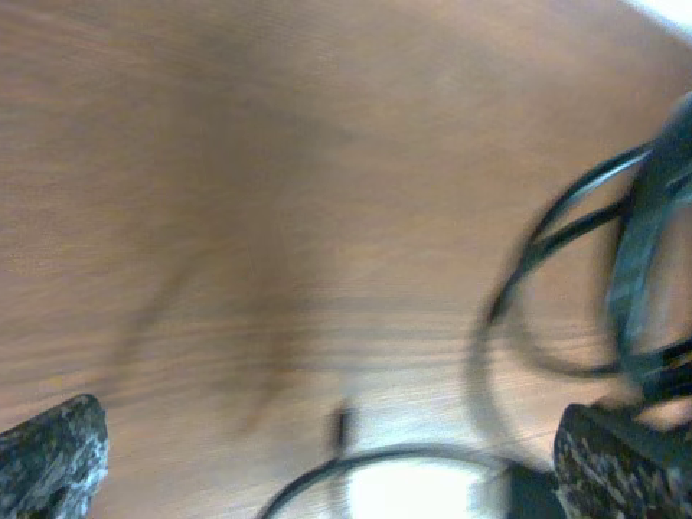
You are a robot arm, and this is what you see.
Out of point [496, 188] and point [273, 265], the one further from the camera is point [496, 188].
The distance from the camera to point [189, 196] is 258mm.
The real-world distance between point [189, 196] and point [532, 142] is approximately 329mm.
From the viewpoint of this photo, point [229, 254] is 268mm away.
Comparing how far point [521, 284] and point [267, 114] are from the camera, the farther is point [521, 284].
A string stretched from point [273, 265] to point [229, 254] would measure 27mm.
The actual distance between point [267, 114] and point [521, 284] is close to 261mm.
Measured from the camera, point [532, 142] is 441mm away.
